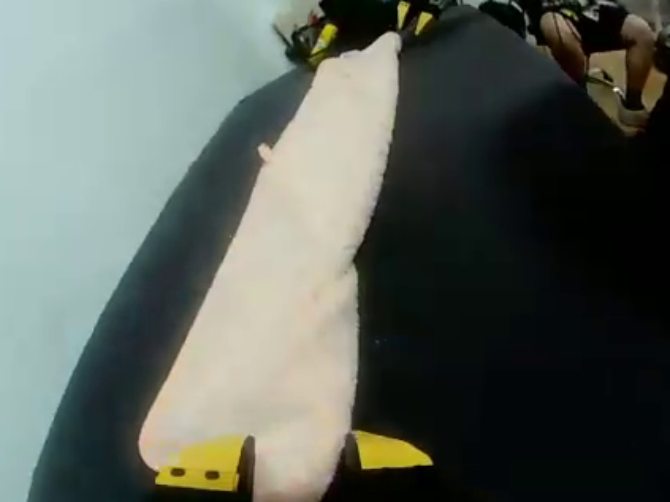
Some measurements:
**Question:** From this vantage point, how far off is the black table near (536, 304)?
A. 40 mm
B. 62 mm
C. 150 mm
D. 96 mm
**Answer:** C

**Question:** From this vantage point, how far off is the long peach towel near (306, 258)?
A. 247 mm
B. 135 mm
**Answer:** A

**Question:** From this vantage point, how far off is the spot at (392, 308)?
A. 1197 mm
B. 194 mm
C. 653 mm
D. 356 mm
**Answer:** B

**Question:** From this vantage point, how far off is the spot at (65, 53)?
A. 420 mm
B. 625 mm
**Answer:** A

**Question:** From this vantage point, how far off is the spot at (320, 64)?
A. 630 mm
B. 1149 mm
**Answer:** A

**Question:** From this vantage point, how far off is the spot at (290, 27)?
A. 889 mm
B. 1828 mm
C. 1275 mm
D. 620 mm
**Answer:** C

